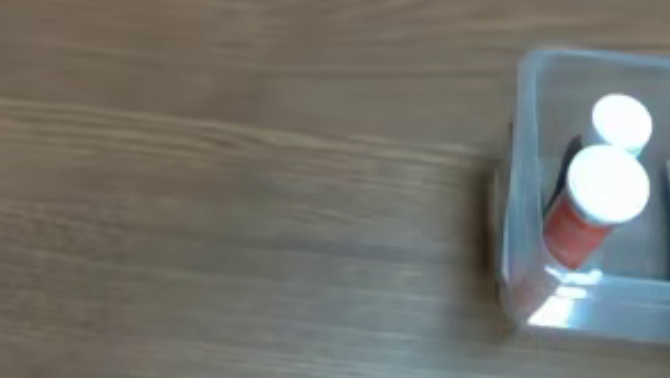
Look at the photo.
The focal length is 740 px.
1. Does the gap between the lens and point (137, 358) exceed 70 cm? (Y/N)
N
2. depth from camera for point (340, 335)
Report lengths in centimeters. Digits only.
40
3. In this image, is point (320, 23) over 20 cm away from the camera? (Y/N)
Y
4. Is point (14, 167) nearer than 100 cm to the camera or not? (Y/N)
Y
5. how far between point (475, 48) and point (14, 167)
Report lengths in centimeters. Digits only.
29
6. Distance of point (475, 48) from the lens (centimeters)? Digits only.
50
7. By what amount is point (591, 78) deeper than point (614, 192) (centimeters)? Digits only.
10
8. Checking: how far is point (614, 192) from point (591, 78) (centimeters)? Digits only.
12
